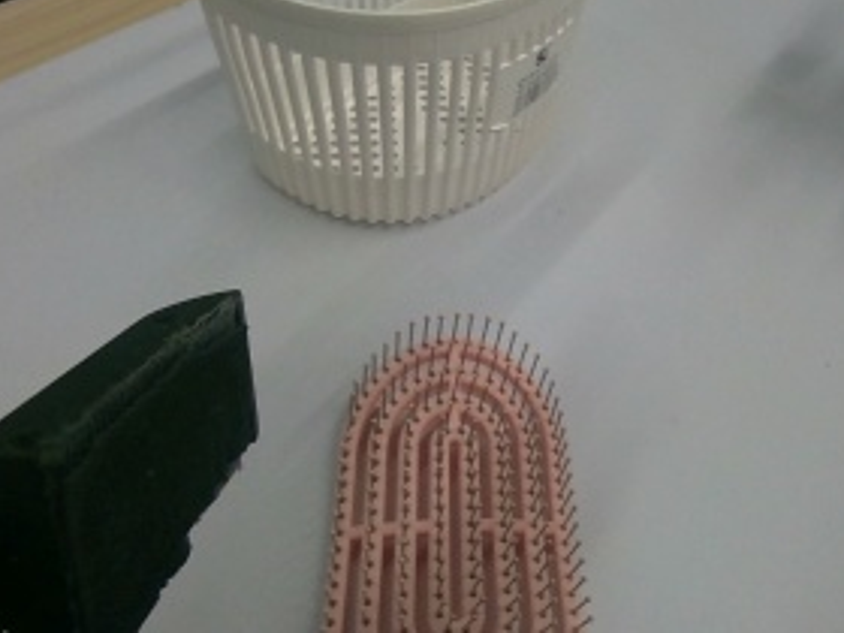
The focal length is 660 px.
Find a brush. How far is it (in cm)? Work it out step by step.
Pixel: (459, 498)
Edges: (339, 473), (568, 473)
Apparent size = 568 - 339 = 229 px
Actual size: about 7.3 cm
Depth = focal length * actual size / apparent size = 660 * 7.3 / 229 = 21.0 cm
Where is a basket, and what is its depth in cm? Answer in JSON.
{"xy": [393, 91], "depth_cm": 21.8}
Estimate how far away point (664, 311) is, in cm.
27.1
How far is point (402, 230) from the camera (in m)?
0.28
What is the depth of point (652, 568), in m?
0.21
